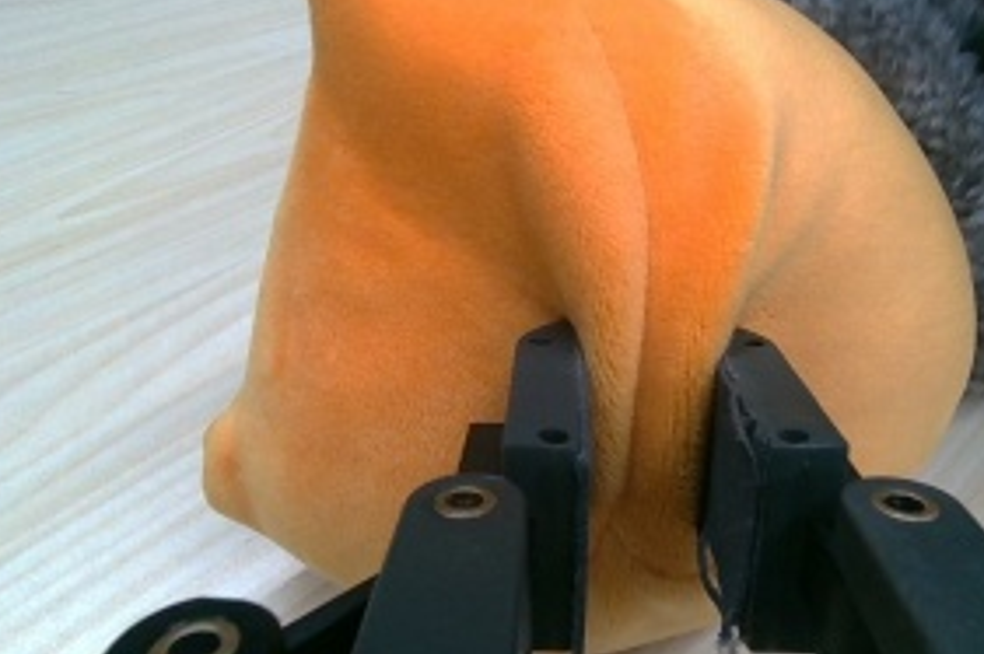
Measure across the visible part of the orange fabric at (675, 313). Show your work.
Actual size ≈ 11.5 cm
Opposite edges: (276, 236), (967, 370)
Size in the image = sqrt((967 - 276)^2 + (370 - 236)^2) = 704 px
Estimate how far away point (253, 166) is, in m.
0.260
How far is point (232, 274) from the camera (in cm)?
22.4
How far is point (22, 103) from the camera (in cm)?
27.5
